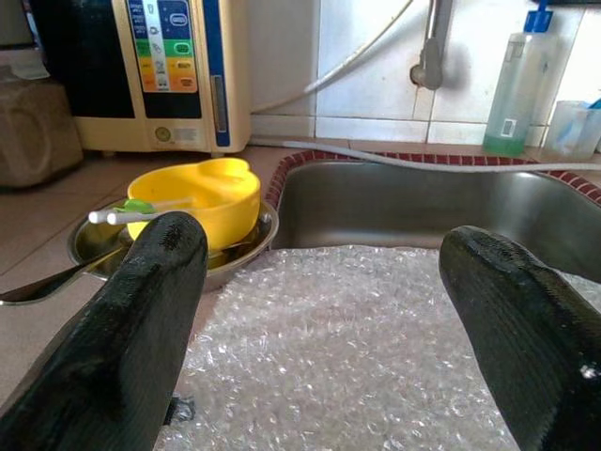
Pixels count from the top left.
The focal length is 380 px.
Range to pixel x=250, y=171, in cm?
36 centimetres
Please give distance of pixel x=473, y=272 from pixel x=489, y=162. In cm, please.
56 centimetres
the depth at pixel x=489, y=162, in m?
0.58 metres
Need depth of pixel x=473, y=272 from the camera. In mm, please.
88 millimetres
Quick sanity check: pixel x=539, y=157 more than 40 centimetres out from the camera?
yes
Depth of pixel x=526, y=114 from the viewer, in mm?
565 millimetres
